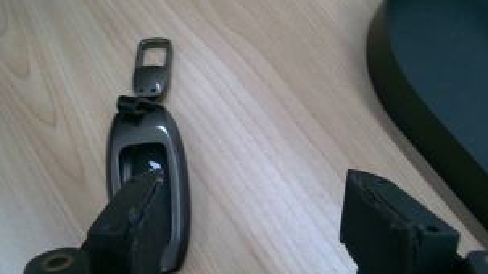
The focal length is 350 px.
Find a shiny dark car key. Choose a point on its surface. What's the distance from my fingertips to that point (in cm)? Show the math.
Where the fingertips would meet: at (252, 195), depth: about 11.2 cm
Shiny dark car key: at (145, 144), depth: about 18.0 cm
Ahead = object depth - fingertip depth = 18.0 - 11.2 = 6.8 cm
Right of the fingertips: about -5.0 cm
Down from the fingertips: about -2.3 cm
Distance = sqrt(ahead^2 + right^2 + down^2) = sqrt(6.8^2 + (-5.0)^2 + (-2.3)^2) = 8.7 cm
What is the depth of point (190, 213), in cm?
18.7
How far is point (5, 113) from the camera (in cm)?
20.5
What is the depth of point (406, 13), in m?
0.22
